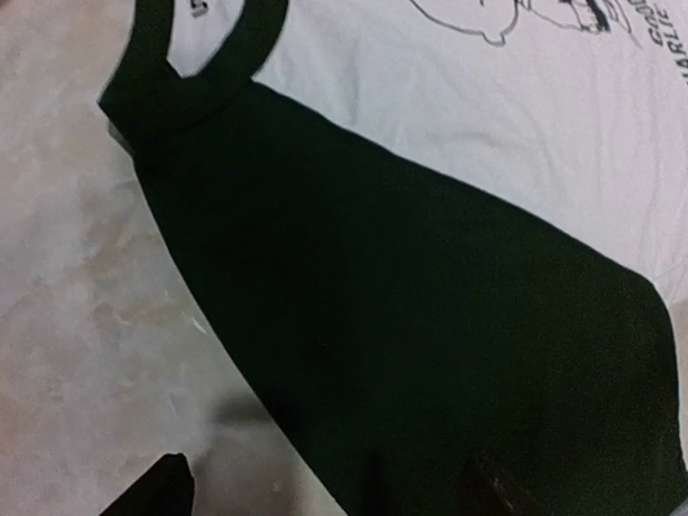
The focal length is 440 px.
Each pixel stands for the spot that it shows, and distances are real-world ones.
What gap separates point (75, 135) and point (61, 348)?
10.3 cm

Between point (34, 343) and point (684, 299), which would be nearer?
point (34, 343)

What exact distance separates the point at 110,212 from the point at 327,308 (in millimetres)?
108

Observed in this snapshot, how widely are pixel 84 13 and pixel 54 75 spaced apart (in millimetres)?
44

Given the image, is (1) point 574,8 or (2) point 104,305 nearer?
(2) point 104,305

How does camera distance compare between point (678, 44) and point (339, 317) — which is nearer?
point (339, 317)

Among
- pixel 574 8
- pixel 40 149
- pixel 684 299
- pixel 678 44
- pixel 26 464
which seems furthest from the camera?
pixel 678 44

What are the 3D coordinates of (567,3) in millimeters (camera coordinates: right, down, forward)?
(170, -190, 264)

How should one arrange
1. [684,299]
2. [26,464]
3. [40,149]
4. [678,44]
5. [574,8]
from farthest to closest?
[678,44] → [574,8] → [684,299] → [40,149] → [26,464]

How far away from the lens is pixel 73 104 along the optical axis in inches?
7.28

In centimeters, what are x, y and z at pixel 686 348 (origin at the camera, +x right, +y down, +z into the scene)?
(23.3, 6.1, 23.3)

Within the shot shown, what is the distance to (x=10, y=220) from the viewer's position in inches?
6.68

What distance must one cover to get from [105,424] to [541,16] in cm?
35.3

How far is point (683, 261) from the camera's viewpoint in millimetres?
243

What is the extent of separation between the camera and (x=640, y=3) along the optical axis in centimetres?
29.2

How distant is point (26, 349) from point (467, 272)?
0.694 feet

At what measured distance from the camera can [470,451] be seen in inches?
7.51

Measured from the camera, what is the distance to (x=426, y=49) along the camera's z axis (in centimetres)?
22.5

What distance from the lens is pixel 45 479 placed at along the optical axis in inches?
6.01

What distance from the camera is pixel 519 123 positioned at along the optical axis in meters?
0.229

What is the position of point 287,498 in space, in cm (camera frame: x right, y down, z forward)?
(-2.4, 10.7, 17.4)

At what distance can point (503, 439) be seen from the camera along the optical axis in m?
0.195

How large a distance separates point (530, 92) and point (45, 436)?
316 mm
